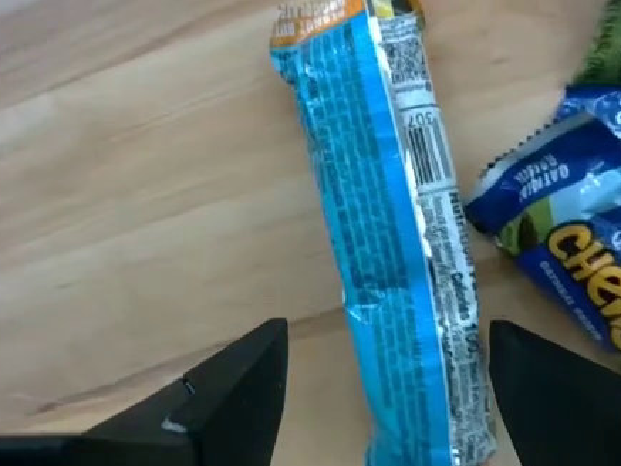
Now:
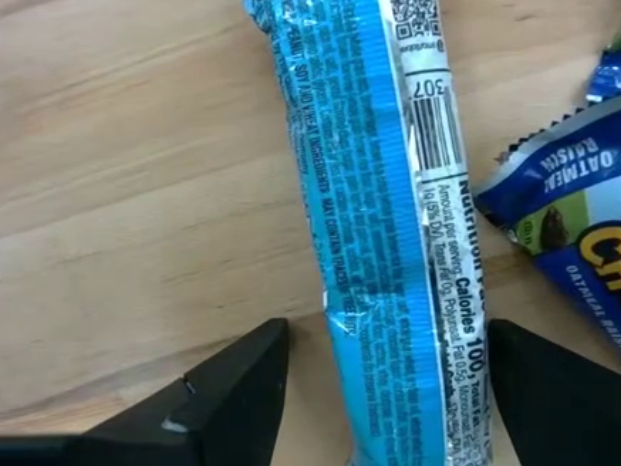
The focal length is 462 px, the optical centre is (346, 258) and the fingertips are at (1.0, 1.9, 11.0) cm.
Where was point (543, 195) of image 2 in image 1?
[518, 204]
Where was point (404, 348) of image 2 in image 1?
[410, 333]
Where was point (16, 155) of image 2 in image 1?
[91, 182]
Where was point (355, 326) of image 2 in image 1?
[369, 315]
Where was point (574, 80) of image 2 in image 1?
[544, 110]
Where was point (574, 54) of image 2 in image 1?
[542, 89]
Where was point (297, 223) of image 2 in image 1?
[319, 233]
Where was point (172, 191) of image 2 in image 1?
[215, 208]
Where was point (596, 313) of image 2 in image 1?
[567, 302]
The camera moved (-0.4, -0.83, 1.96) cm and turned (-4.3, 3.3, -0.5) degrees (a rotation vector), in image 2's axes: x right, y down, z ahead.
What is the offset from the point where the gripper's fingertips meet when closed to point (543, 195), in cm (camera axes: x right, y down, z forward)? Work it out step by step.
Match in image 1: (518, 204)
Lens distortion: small
Corrected for the turn = (518, 204) rotated by (4.3, -3.3, 0.5) degrees = (491, 171)
Parallax in x = 491 − 543 = -52 px
Pixels from centre = 491 − 346 = 145 px
Depth = (focal length × move right − pixels from centre × move ahead) ÷ parallax = (462 × (-0.4) − 145 × 1.96) ÷ (-52) = (-184.8 − 284.2) ÷ (-52) = -469 ÷ (-52) = 9.0 cm
Right of the camera = (x − centre x) × depth ÷ focal length = (543 − 346) × 9.0 ÷ 462 = 3.8 cm
Down from the camera = (y − centre y) × depth ÷ focal length = (195 − 258) × 9.0 ÷ 462 = -1.2 cm
Offset = (right, down, depth) − fingertips = (3.8, -1.2, 9.0) − (1.0, 1.9, 11.0) = (2.8, -3.1, -2.0) cm
Between the fingers? no
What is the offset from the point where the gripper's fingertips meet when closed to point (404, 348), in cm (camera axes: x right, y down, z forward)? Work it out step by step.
Match in image 1: (410, 333)
Lens distortion: small
Corrected for the turn = (410, 333) rotated by (4.3, -3.3, 0.5) degrees = (382, 298)
Parallax in y = 298 − 348 = -50 px
Pixels from centre = 298 − 258 = 40 px
Depth = (focal length × move down − pixels from centre × move ahead) ÷ parallax = (462 × (-0.83) − 40 × 1.96) ÷ (-50) = (-383.46 − 78.4) ÷ (-50) = -461.86 ÷ (-50) = 9.2 cm
Right of the camera = (x − centre x) × depth ÷ focal length = (404 − 346) × 9.2 ÷ 462 = 1.2 cm
Down from the camera = (y − centre y) × depth ÷ focal length = (348 − 258) × 9.2 ÷ 462 = 1.8 cm
Offset = (right, down, depth) − fingertips = (1.2, 1.8, 9.2) − (1.0, 1.9, 11.0) = (0.2, -0.1, -1.8) cm
Between the fingers? yes
